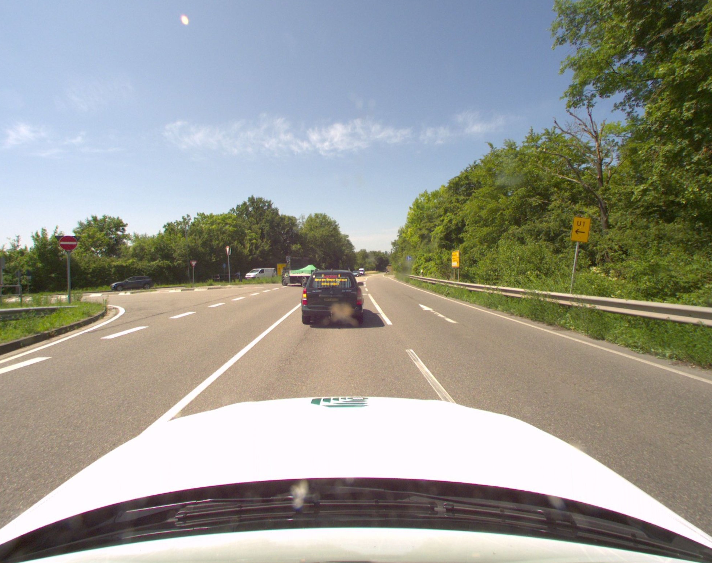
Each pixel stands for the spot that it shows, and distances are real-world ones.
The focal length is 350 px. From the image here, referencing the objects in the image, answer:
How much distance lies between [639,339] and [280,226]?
208 feet

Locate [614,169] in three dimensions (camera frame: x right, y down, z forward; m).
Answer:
(11.61, -5.03, 16.41)

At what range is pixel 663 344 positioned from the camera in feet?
21.0

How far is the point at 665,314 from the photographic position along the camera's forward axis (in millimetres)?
6509

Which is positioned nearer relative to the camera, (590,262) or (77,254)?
(590,262)

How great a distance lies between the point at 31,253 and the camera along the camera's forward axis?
1468 inches

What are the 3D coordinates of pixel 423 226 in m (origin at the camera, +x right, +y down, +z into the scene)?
(8.90, -7.35, 47.74)

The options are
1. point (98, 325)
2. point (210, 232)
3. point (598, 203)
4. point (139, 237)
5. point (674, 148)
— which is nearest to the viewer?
point (674, 148)

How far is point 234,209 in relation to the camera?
212 feet

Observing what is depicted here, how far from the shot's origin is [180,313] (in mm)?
11601

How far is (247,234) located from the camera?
193 feet

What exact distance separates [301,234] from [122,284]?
39.9 m

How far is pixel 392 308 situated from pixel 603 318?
6.48m

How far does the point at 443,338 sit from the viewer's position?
7.56m

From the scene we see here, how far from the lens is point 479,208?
72.5 feet

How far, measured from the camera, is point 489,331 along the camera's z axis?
326 inches

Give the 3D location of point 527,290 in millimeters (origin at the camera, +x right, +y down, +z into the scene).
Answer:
(4658, 229, 10003)

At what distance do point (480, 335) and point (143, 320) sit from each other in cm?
916

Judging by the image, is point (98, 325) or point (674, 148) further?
point (98, 325)

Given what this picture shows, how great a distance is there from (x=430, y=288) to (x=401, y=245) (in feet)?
157

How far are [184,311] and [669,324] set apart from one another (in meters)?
12.6

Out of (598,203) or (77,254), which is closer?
(598,203)

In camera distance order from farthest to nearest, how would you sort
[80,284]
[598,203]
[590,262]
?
[80,284] > [598,203] > [590,262]
